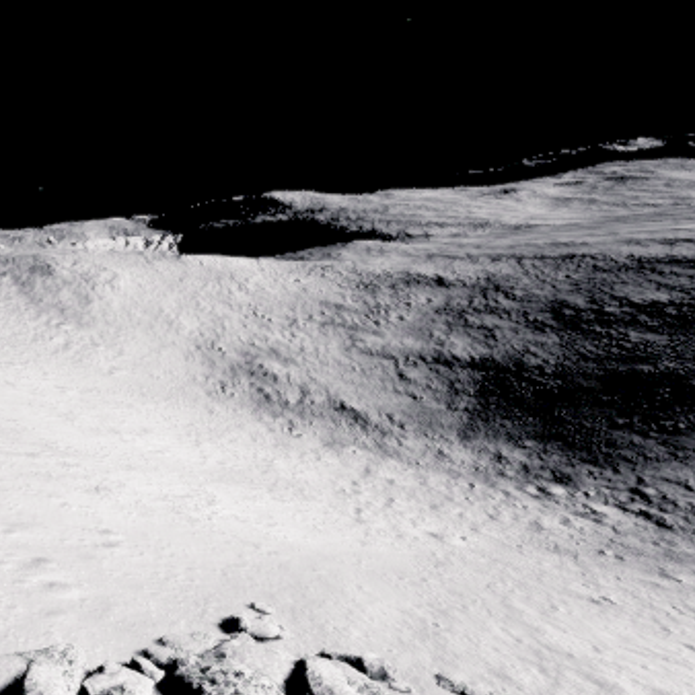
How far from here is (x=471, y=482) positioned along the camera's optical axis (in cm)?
4047

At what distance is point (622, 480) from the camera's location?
39.0 meters

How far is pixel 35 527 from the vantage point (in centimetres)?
1529

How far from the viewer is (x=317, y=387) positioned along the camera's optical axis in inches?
2186

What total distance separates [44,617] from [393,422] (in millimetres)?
40725

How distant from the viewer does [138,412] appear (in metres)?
42.4

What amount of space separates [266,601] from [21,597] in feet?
17.7

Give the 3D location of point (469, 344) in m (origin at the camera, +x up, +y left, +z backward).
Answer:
(0.72, -11.27, -64.69)

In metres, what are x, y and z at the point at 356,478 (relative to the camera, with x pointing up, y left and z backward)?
(-6.89, -0.28, -38.31)

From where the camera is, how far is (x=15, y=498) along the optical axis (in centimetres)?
1656

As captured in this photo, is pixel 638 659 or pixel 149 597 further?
pixel 638 659

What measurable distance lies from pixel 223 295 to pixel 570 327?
1455 inches

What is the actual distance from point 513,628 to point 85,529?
1072 centimetres

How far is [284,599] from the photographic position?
15.9 meters

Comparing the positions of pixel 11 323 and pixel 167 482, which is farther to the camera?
pixel 11 323

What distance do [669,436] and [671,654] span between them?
27.7 meters

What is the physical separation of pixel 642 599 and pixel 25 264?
66355mm

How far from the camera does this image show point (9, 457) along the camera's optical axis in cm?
1985

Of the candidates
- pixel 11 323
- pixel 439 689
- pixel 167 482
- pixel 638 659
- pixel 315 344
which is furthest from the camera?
pixel 315 344

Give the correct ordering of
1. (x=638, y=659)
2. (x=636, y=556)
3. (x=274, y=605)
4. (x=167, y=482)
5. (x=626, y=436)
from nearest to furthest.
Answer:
1. (x=274, y=605)
2. (x=638, y=659)
3. (x=167, y=482)
4. (x=636, y=556)
5. (x=626, y=436)

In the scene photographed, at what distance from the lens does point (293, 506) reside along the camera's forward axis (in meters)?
27.7

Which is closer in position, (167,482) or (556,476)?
(167,482)

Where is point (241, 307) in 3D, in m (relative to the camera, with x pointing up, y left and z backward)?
(4.66, 11.97, -72.38)
